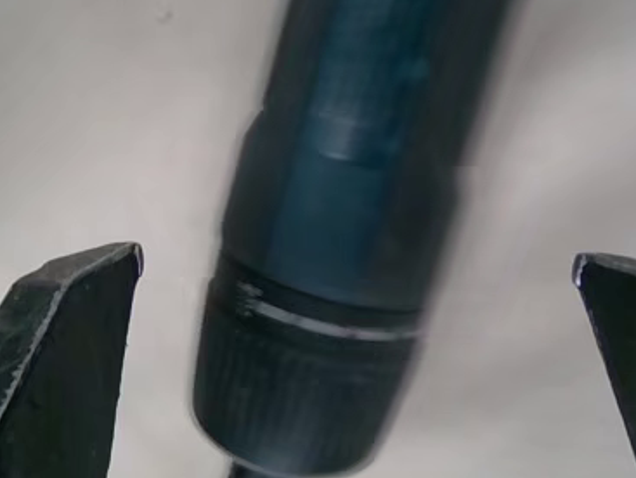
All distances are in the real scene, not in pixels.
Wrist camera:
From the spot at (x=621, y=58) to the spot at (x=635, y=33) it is 0.2 in.
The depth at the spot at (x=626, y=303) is 3.6 in.
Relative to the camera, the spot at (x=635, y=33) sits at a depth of 4.5 in.
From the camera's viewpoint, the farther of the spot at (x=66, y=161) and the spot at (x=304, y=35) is the spot at (x=66, y=161).
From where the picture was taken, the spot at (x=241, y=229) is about 4.0 in away.
